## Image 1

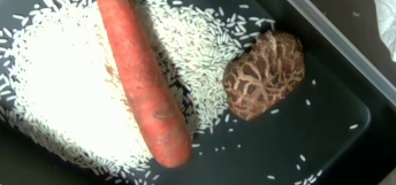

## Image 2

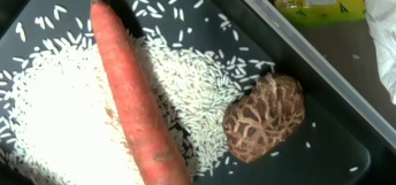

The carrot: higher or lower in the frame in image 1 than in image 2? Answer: Higher
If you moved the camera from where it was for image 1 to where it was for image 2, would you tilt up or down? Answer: Up
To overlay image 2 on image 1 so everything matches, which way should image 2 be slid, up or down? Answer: Up
